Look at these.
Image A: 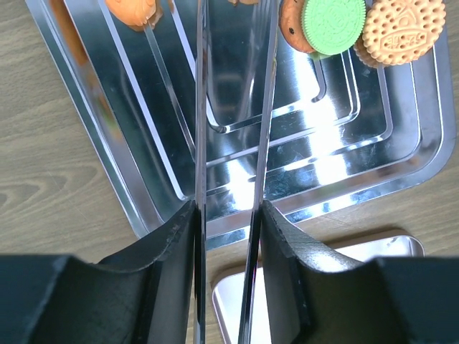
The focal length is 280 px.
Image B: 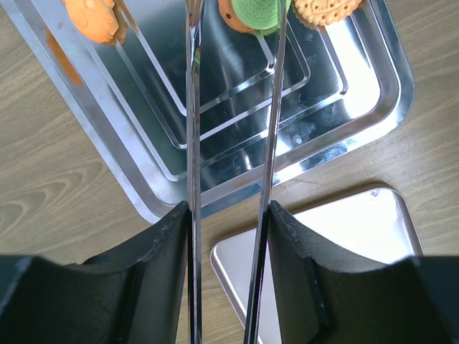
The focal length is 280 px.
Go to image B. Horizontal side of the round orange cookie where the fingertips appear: right
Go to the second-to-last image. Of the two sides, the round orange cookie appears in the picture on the left.
